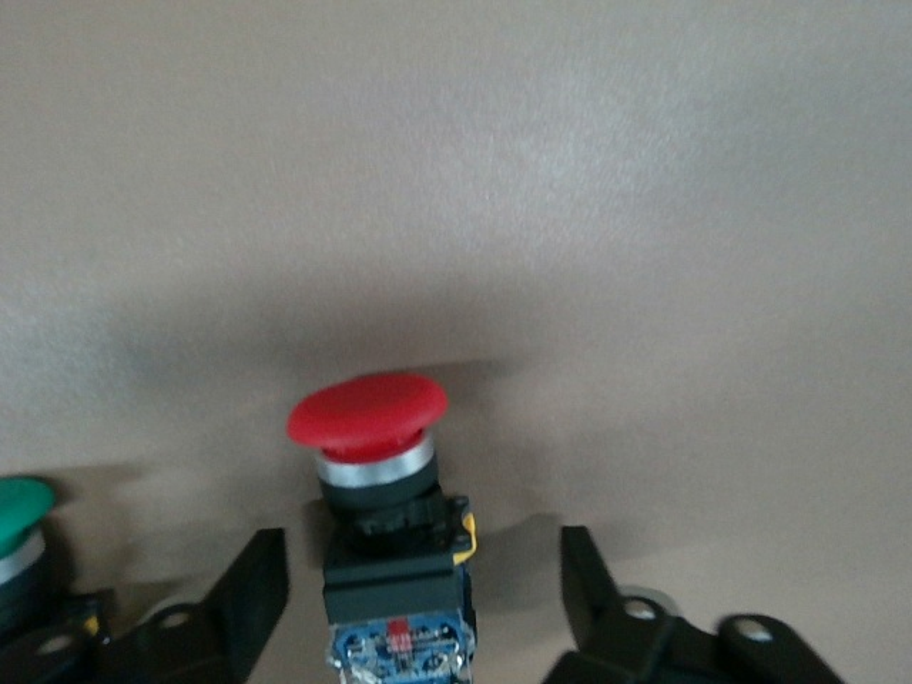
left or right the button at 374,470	left
